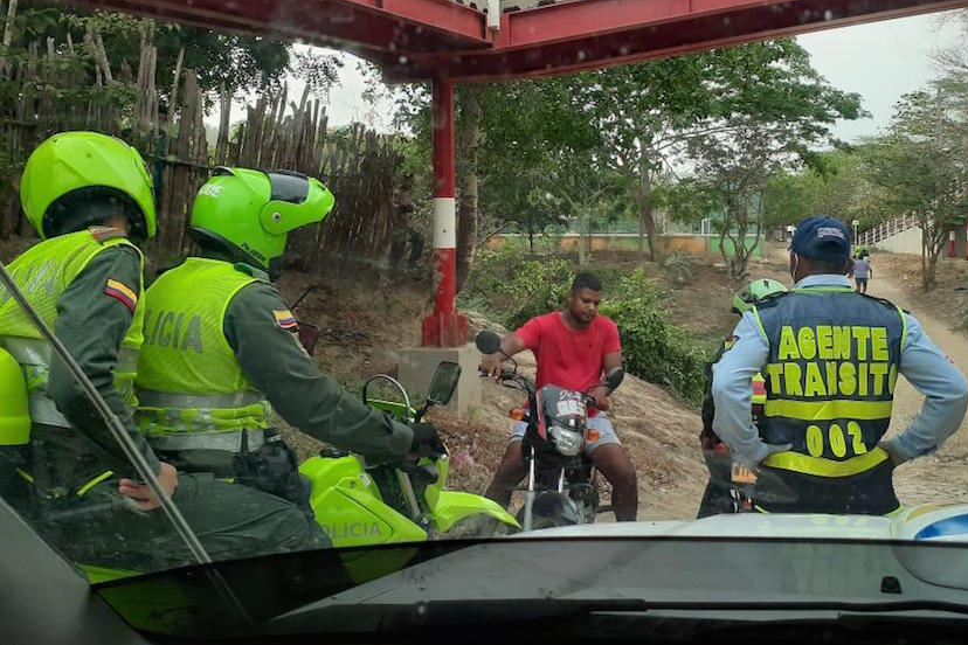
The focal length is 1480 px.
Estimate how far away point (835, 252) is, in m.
3.763
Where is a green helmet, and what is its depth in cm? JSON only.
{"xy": [256, 210], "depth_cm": 353.5}
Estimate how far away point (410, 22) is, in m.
4.608
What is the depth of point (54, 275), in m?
3.054
